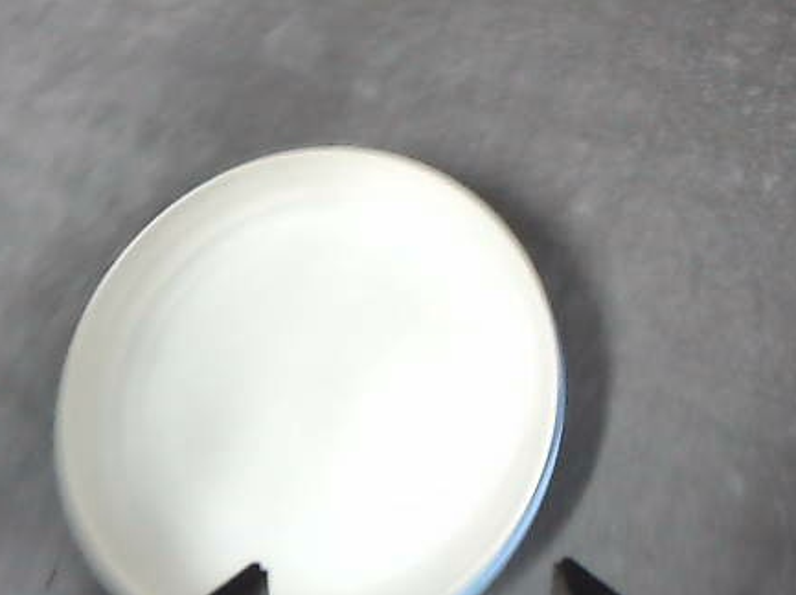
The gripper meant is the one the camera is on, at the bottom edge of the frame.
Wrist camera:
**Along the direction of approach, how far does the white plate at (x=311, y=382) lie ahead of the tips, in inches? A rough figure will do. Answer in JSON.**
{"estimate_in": 8}

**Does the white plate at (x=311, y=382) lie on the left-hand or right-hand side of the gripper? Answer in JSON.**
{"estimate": "left"}

